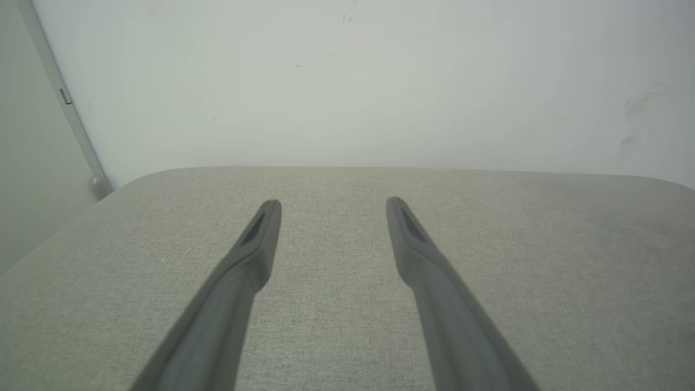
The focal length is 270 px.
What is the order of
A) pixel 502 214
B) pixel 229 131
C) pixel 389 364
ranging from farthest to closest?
pixel 229 131 → pixel 502 214 → pixel 389 364

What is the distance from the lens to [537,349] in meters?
0.20

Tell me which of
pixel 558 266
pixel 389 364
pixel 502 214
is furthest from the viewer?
pixel 502 214

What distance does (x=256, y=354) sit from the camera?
0.20m

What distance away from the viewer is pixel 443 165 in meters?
0.70

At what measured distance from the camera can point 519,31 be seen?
556 millimetres

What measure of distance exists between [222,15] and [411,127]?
47.8 centimetres

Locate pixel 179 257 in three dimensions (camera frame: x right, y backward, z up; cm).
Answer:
(-17.9, -28.3, -7.8)

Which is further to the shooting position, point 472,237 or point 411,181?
point 411,181

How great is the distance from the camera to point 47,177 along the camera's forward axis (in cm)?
58.6

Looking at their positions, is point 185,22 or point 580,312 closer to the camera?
point 580,312

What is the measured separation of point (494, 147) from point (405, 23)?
375 mm

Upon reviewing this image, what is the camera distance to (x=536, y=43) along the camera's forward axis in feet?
1.86

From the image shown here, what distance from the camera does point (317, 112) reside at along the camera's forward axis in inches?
25.09

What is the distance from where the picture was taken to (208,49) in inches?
22.55

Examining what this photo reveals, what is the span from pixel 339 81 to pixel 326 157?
187 mm

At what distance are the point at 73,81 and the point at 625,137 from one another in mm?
1395

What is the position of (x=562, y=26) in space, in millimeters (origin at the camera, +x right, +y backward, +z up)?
(464, -550, 341)

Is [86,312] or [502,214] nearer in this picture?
[86,312]

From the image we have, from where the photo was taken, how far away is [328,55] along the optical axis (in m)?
0.58

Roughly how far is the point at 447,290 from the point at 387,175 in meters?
0.40

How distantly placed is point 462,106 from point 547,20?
0.23 meters

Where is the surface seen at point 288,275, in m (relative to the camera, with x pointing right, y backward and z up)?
(-0.057, -0.263, -0.089)
